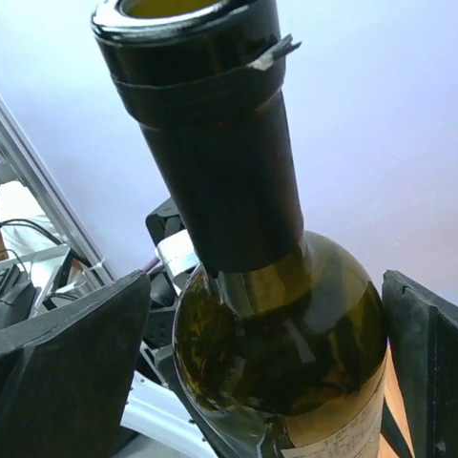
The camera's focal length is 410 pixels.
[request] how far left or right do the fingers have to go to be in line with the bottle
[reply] right: 0.006 m
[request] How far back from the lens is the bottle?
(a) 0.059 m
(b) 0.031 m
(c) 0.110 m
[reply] c
